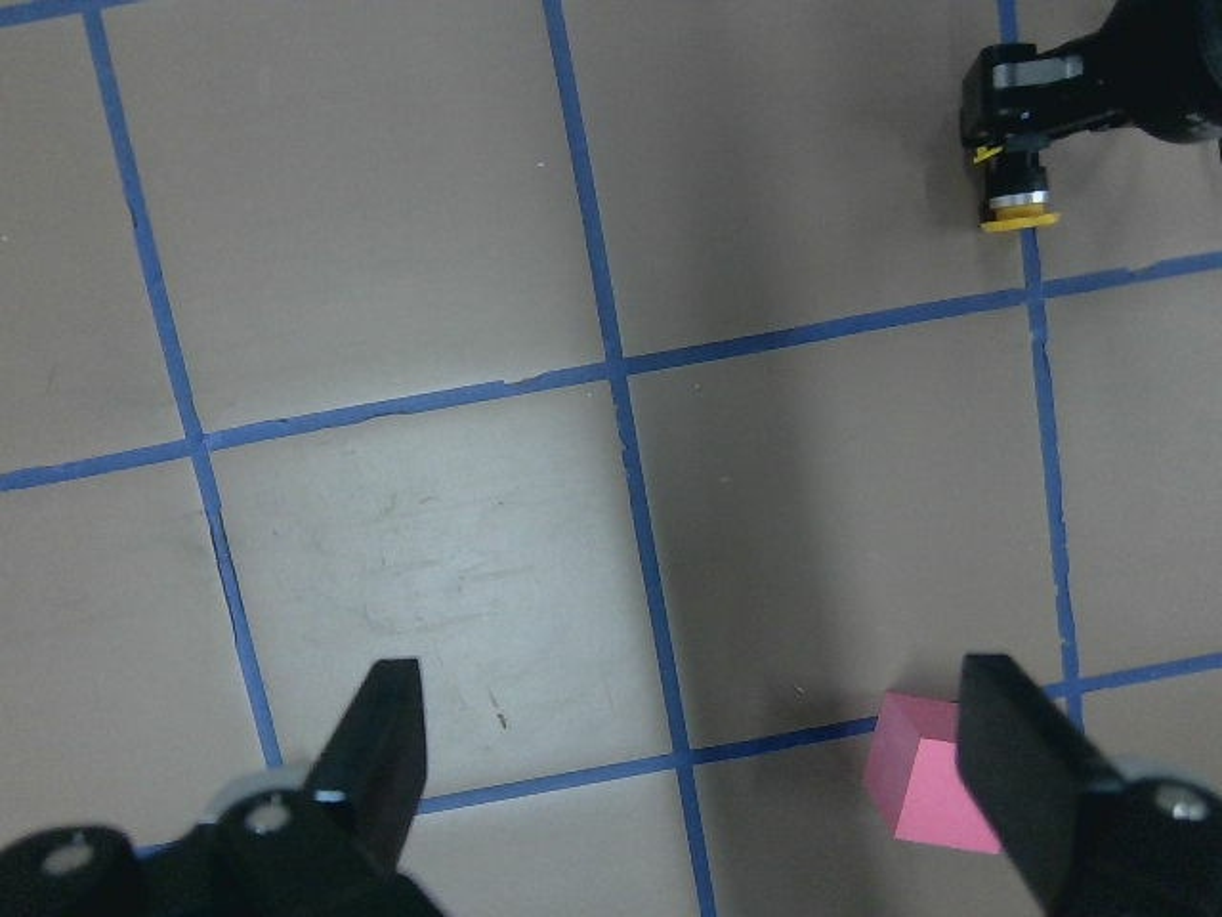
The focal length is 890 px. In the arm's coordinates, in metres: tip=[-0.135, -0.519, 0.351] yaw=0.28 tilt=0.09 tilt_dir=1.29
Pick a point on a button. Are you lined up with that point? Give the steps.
Button: at (1016, 201)
Going straight down, the gripper lands at: (631, 444)
Error right in the image ≈ 0.199 m
Error up in the image ≈ 0.127 m
Image right, in the arm's axes = (cos(yaw), sin(yaw)) = (cos(0.28), sin(0.28)) = (0.961, 0.276)
Image up, in the arm's axes = (-sin(yaw), cos(yaw)) = (-0.276, 0.961)
Move = error right × image right + error up × image up = 0.199 × (0.961, 0.276) + 0.127 × (-0.276, 0.961) = (0.156, 0.177) m
Goal = tip + move = (-0.135, -0.519) + (0.156, 0.177) = (0.021, -0.342) m
Distance to move = √(0.156² + 0.177²) = 0.236 m
Lined up (within 0.02 m)? 0.236 ≥ 0.02, so no
